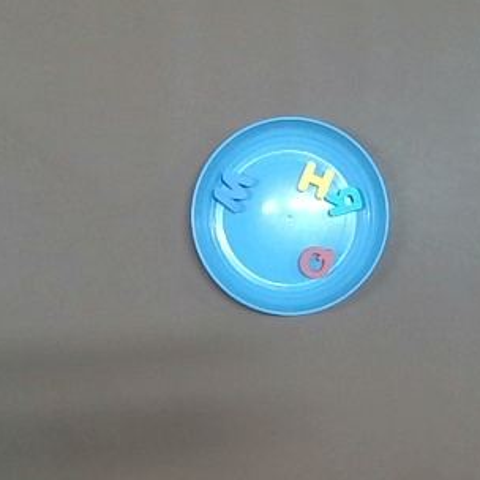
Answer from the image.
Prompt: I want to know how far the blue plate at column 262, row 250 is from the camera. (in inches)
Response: about 25.0 in

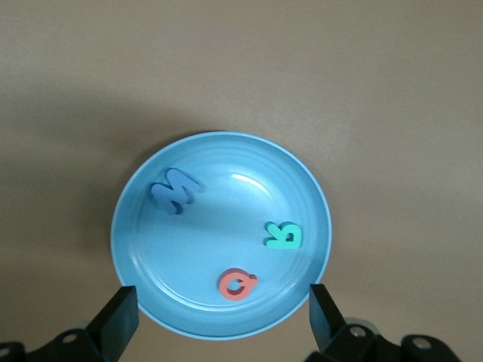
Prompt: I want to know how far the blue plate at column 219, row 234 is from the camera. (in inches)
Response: about 11.1 in

